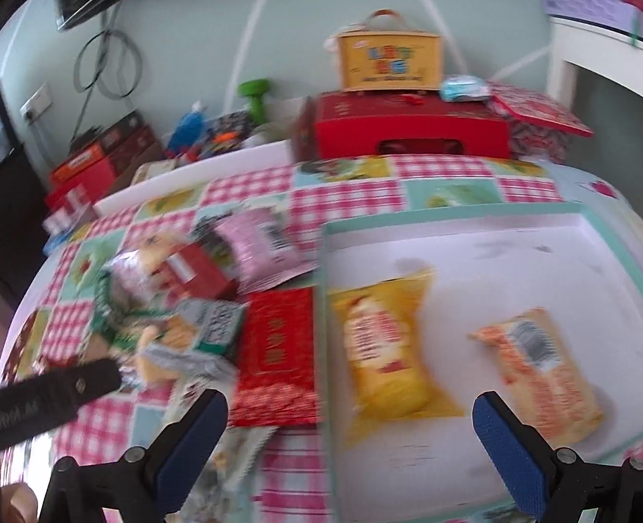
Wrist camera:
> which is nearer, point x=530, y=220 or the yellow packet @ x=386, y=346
The yellow packet @ x=386, y=346 is closer.
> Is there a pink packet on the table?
Yes, there is.
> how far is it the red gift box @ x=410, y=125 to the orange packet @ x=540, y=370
It comes to 40.4cm.
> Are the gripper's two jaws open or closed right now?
The jaws are open, with a wide gap between them.
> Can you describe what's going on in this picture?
A robot gripper reaches over a table with a checked cloth, where snack packets lie in a pile and in a shallow white tray, with boxes and other clutter behind.
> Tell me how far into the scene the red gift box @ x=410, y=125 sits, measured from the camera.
The camera is 41.7cm from the red gift box @ x=410, y=125.
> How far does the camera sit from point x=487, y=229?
Point x=487, y=229 sits about 24.9cm away.
